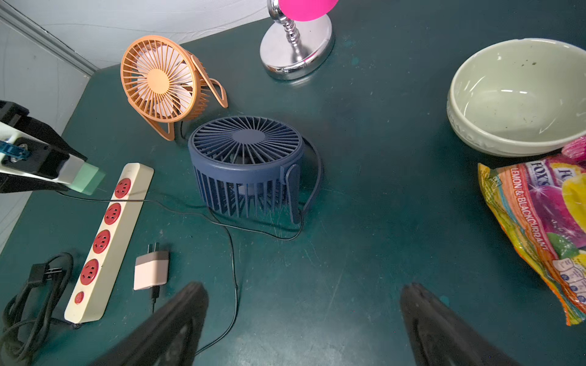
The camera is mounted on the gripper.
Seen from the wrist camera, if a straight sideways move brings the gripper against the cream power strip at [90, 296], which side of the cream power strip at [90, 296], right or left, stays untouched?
Left
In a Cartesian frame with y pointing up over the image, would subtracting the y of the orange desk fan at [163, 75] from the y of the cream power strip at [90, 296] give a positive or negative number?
Negative
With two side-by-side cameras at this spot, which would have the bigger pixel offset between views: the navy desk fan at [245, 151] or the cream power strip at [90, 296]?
The navy desk fan
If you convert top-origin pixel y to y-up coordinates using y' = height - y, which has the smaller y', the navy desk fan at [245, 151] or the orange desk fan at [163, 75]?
The navy desk fan
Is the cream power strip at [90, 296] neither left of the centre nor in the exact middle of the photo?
No
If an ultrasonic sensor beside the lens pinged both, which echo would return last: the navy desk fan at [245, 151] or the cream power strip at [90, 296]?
The cream power strip
